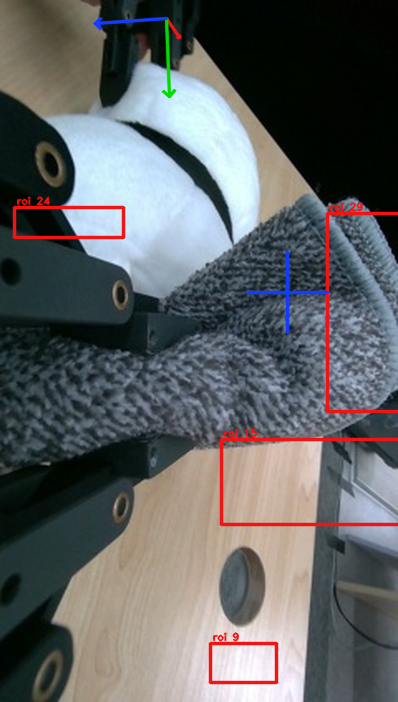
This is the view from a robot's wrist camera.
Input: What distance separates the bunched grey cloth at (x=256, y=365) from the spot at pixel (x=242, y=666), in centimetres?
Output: 26.9
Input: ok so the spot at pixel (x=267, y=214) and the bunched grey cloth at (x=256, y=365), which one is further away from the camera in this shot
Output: spot at pixel (x=267, y=214)
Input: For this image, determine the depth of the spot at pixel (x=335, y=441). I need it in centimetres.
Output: 157.3
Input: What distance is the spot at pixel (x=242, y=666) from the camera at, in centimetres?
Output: 24.4
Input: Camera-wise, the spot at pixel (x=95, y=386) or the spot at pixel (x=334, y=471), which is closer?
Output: spot at pixel (x=95, y=386)
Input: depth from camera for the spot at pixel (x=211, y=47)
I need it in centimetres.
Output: 56.6
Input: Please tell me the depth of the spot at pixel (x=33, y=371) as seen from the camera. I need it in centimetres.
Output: 6.9
